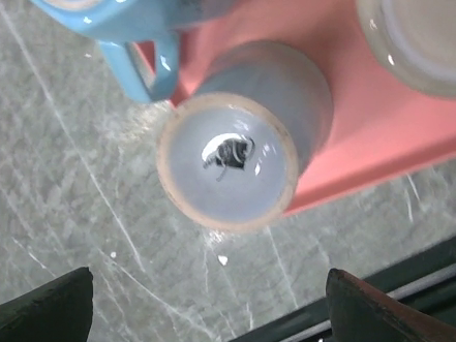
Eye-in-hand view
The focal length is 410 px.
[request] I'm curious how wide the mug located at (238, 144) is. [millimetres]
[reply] Approximately 58 millimetres.
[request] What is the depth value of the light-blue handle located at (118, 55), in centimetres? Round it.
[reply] Its depth is about 18 centimetres.
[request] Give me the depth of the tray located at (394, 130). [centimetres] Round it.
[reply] About 24 centimetres.
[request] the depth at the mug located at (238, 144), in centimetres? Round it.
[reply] Its depth is about 18 centimetres.
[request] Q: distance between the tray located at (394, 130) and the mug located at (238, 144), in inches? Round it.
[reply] Straight line: 5 inches.
